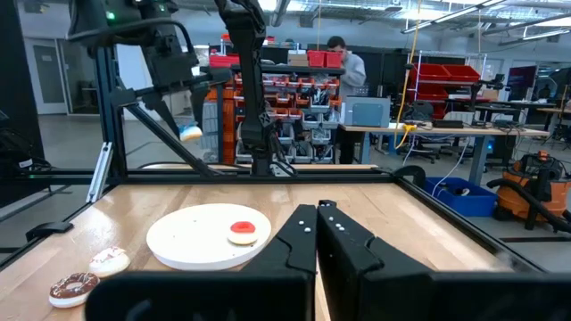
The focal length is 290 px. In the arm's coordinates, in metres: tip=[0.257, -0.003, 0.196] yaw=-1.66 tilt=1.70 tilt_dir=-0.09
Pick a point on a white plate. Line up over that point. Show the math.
White plate: pixel (189, 244)
Spot straight below the gripper: below the picture
Error right in the picture ≈ -0.157 m
Error up in the picture ≈ 0.299 m
Picture right, in the arm's axes = (cos(yaw), sin(yaw)) = (cos(-1.66), sin(-1.66)) = (-0.089, -0.996)
Picture up, in the arm's axes = (-sin(yaw), cos(yaw)) = (0.996, -0.089)
Move = error right × picture right + error up × picture up = -0.157 × (-0.089, -0.996) + 0.299 × (0.996, -0.089) = (0.312, 0.130) m
New position = tip + move = (0.257, -0.003) + (0.312, 0.130) = (0.569, 0.127) m
Distance to move = √(0.312² + 0.130²) = 0.338 m
Lined up before the move (within 0.02 m)? 0.338 ≥ 0.02, so no
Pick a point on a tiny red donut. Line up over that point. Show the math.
Tiny red donut: pixel (244, 226)
Spot straight below the gripper: below the picture
Error right in the picture ≈ -0.076 m
Error up in the picture ≈ 0.332 m
Picture right, in the arm's axes = (cos(yaw), sin(yaw)) = (cos(-1.66), sin(-1.66)) = (-0.089, -0.996)
Picture up, in the arm's axes = (-sin(yaw), cos(yaw)) = (0.996, -0.089)
Move = error right × picture right + error up × picture up = -0.076 × (-0.089, -0.996) + 0.332 × (0.996, -0.089) = (0.337, 0.046) m
New position = tip + move = (0.257, -0.003) + (0.337, 0.046) = (0.594, 0.043) m
Distance to move = √(0.337² + 0.046²) = 0.340 m
Lined up before the move (within 0.02 m)? 0.340 ≥ 0.02, so no
